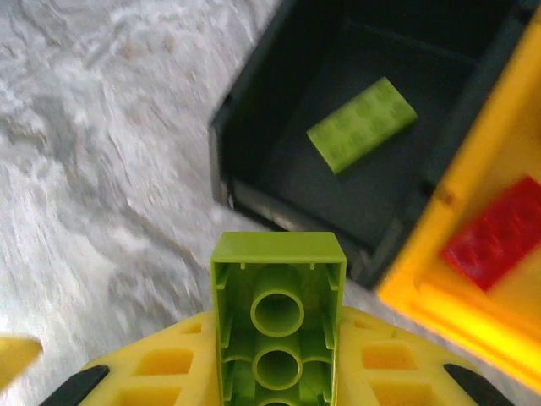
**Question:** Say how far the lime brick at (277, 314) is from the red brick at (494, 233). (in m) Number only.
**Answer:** 0.16

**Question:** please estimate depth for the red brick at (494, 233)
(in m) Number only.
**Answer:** 0.18

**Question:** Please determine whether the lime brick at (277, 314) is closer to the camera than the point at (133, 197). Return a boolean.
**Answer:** True

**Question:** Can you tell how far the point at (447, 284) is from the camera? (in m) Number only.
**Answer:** 0.17

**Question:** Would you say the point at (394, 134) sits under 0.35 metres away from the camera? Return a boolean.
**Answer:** True

